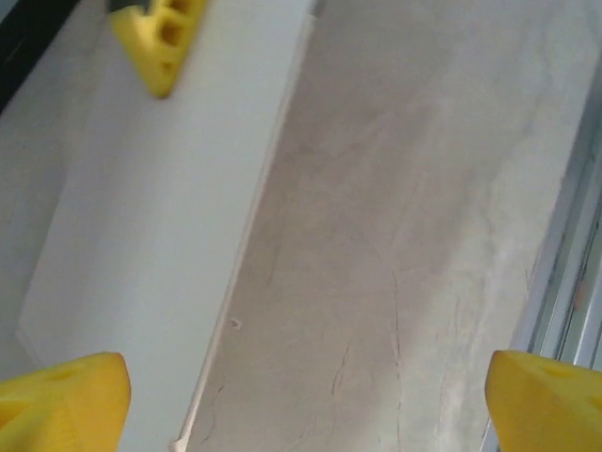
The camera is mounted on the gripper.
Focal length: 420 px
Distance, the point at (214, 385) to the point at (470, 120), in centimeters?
25.6 centimetres
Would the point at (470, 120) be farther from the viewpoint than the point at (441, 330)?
yes
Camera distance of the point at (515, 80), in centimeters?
32.0 centimetres
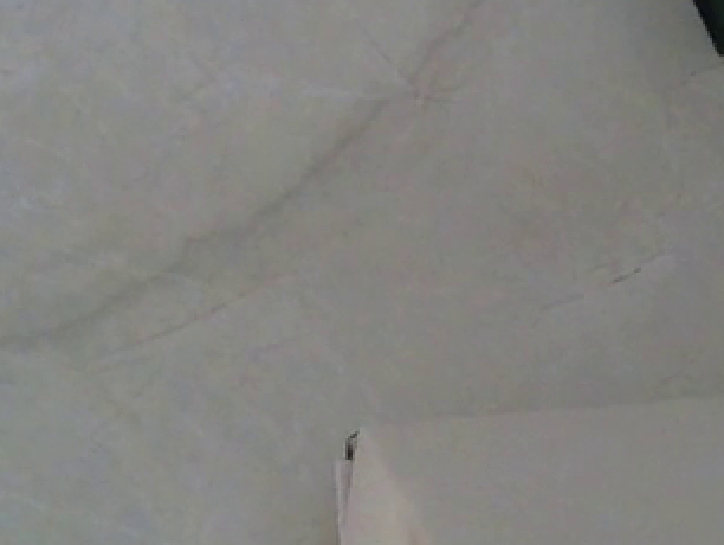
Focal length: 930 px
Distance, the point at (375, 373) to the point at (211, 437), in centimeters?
4.0 centimetres
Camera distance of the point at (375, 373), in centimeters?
22.1 centimetres
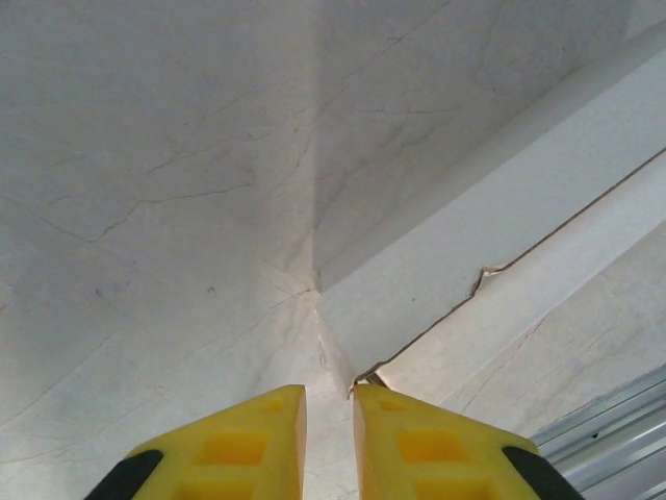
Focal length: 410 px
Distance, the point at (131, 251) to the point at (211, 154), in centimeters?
6.8 centimetres
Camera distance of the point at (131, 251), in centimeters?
22.2 centimetres
